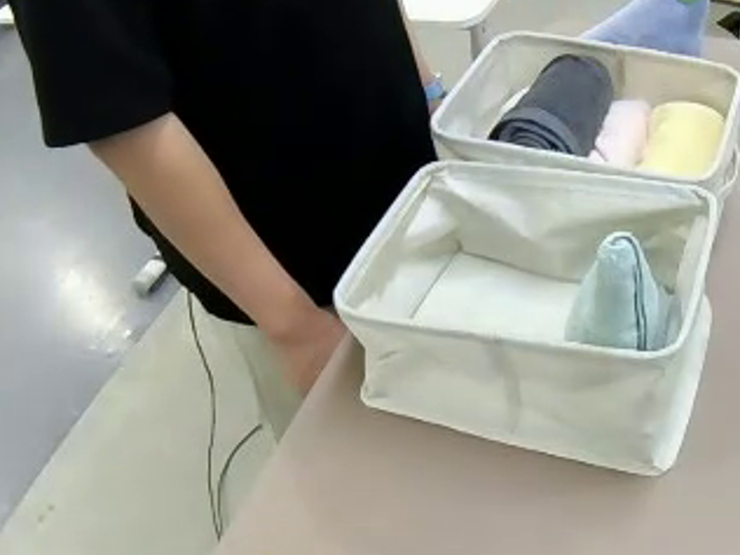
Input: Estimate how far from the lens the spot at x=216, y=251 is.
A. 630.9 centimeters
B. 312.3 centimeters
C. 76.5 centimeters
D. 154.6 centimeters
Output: C
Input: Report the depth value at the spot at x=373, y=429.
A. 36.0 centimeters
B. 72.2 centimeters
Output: B
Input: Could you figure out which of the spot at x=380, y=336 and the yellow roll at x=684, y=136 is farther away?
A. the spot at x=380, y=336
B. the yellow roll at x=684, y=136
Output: B
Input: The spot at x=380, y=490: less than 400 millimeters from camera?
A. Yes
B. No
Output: B
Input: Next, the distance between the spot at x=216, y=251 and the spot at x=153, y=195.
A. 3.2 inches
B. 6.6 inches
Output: A
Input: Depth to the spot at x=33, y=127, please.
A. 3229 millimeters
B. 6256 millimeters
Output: A
